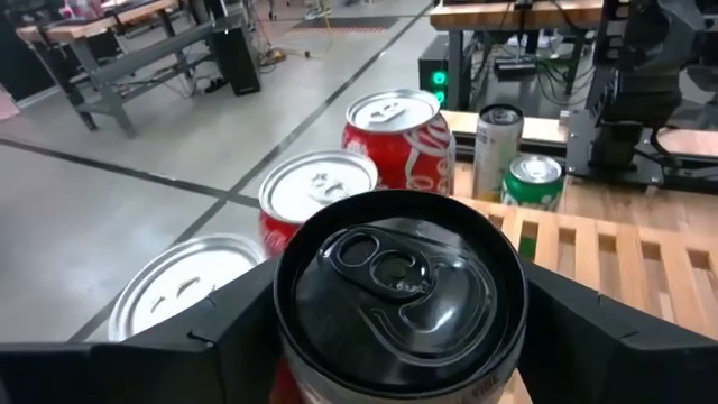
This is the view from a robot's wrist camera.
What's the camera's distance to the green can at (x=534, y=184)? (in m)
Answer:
0.40 meters.
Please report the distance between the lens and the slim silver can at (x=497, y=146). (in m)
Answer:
0.46 meters.
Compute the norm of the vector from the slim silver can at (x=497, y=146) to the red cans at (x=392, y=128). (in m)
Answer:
0.32 meters.
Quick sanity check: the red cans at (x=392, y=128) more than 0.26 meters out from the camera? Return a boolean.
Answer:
False
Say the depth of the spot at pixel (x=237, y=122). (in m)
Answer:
2.84 meters.
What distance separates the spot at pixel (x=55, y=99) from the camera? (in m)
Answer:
3.75 meters.
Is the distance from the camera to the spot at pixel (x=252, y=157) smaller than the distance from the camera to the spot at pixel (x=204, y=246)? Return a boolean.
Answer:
False
